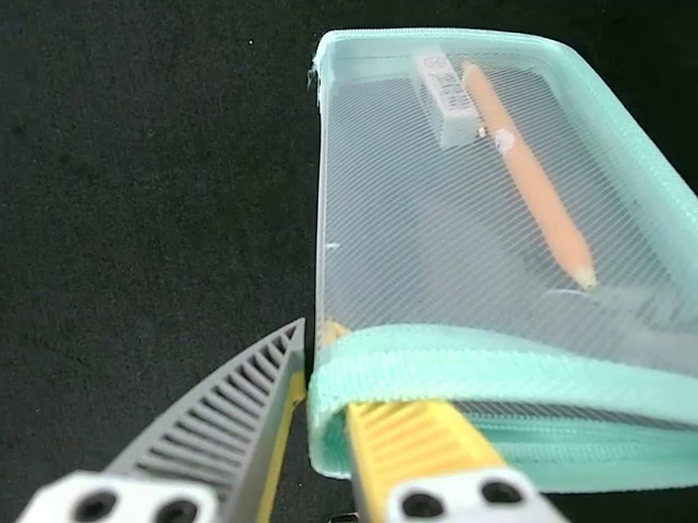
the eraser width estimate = 2cm
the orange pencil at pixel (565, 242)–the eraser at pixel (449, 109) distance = 7cm
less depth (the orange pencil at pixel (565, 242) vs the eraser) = The orange pencil
